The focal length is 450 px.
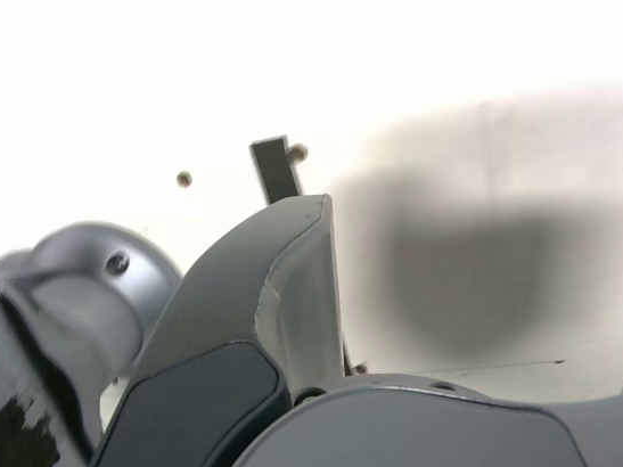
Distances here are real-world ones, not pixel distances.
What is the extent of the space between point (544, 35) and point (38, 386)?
0.824ft

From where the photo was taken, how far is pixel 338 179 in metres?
0.222

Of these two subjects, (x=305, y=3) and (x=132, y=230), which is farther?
(x=132, y=230)

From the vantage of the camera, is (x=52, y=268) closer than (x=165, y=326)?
No

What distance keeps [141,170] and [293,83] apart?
9.5 cm

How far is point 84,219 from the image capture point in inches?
10.19

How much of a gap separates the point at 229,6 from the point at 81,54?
0.262 ft

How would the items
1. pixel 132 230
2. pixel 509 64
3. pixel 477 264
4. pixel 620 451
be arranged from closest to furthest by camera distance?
pixel 620 451 < pixel 509 64 < pixel 477 264 < pixel 132 230

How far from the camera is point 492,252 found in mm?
222

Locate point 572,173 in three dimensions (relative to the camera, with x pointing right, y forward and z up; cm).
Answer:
(12.0, 20.0, 2.7)

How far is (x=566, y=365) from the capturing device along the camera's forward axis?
239 millimetres

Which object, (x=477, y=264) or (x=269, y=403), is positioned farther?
(x=477, y=264)

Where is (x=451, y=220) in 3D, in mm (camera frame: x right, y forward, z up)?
(70, 219, 6)

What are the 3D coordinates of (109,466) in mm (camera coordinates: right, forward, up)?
(-28, 61, -32)

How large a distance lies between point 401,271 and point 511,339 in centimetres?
7.4

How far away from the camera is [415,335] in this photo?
0.250 metres

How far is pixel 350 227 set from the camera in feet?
0.757

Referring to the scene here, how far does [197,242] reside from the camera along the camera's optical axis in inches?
9.88

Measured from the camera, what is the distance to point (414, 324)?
24.7cm

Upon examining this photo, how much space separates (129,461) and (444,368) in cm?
22.5

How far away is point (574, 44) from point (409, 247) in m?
0.114

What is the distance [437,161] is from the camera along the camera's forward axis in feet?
0.686

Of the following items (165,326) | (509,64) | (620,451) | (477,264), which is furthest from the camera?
(477,264)
